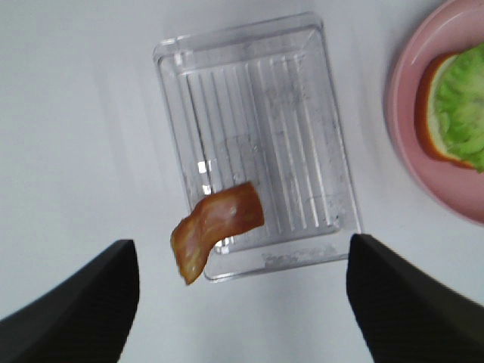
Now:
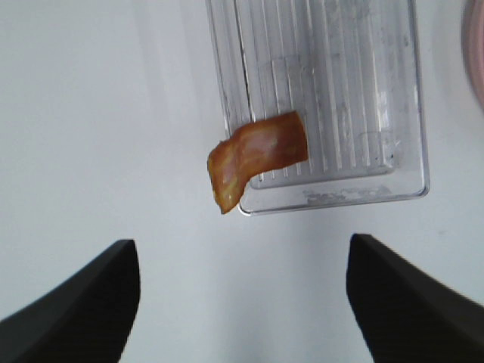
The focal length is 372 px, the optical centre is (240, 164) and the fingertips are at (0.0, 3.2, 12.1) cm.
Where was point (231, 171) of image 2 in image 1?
[193, 244]
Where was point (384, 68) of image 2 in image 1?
[321, 142]
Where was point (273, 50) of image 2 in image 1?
[226, 131]
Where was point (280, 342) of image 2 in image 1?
out of view
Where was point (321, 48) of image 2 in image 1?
[267, 128]
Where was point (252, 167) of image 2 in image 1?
[214, 235]
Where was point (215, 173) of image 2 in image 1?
[178, 249]
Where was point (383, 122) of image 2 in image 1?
[326, 187]
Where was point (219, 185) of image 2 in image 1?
[183, 259]
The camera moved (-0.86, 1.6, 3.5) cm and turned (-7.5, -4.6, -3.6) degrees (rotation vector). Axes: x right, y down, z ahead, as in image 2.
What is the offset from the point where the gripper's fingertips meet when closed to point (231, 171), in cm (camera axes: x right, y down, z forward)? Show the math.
In image 1: (193, 244)
Lens distortion: small
Without the rotation = (193, 244) rotated by (7.5, 4.6, 3.6) degrees = (220, 192)
Parallax in y = 192 - 171 = 21 px
Pixels from centre = 192 - 164 = 28 px
Depth = (focal length * move down - pixels from centre * move ahead) / parallax = (372 * 1.6 - 28 * 3.5) / 21 = (595.2 - 98) / 21 = 497.2 / 21 = 23.7 cm
Right of the camera = (x - centre x) * depth / focal length = (231 - 240) * 23.7 / 372 = -0.6 cm
Down from the camera = (y - centre y) * depth / focal length = (171 - 164) * 23.7 / 372 = 0.4 cm
From the fingertips = (right, down, depth) - fingertips = (-0.6, 0.4, 23.7) - (0.0, 3.2, 12.1) = (-0.6, -2.8, 11.6) cm
Between the fingers? no
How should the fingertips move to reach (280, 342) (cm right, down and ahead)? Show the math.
In image 1: out of view, so can't triangulate
Estimated depth: about 33.5 cm
Right of the camera: about 3.6 cm
Down from the camera: about 15.8 cm
From the fingertips = (right, down, depth) - fingertips = (3.6, 15.8, 33.5) - (0.0, 3.2, 12.1) = (3.6, 12.6, 21.4) cm
Between the fingers? no
